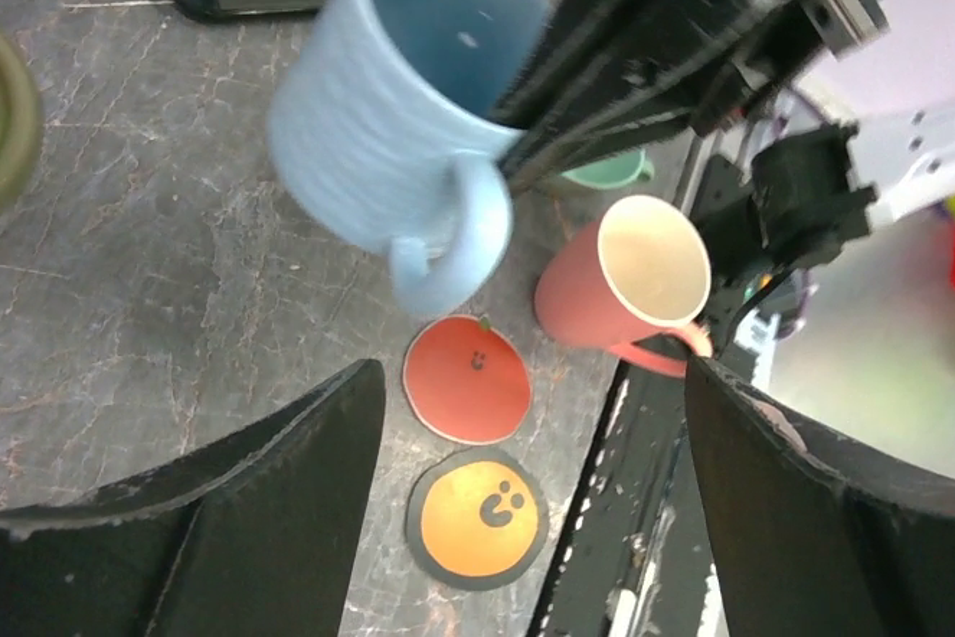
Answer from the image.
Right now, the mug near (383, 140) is 0.100 meters from the gripper tips.
